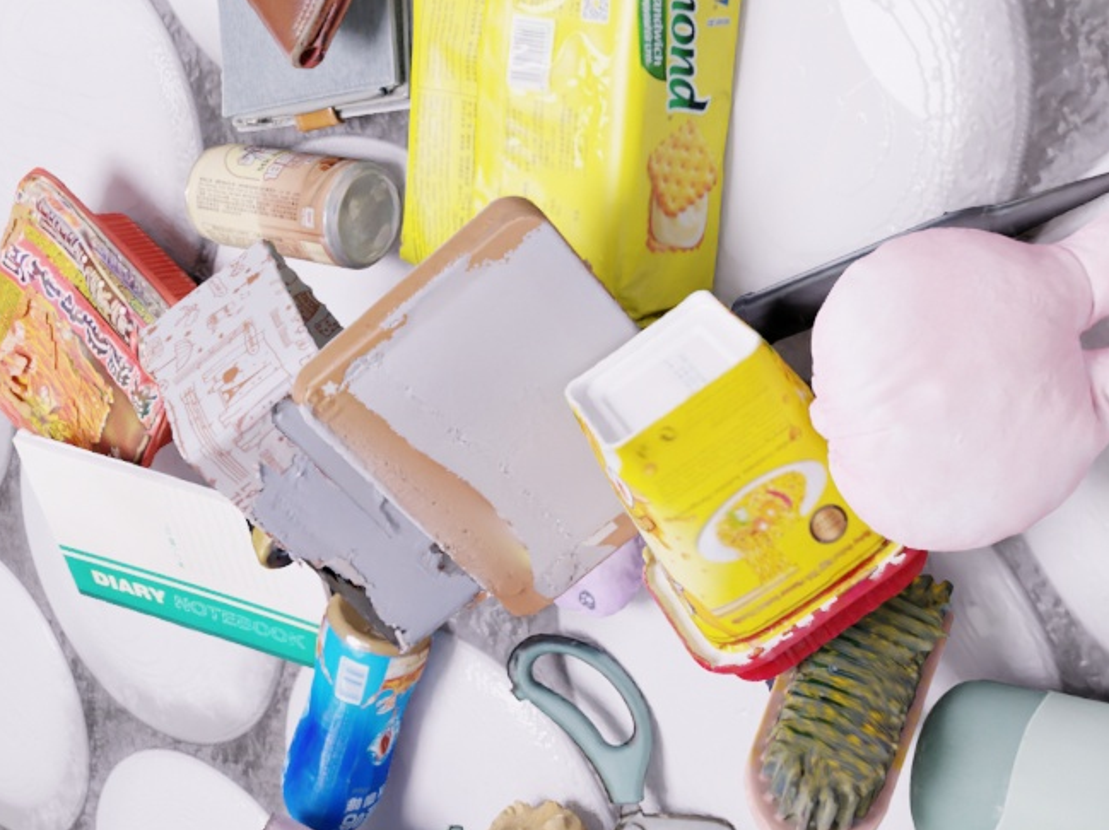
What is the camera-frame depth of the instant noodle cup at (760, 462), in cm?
65.3
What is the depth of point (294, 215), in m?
0.825
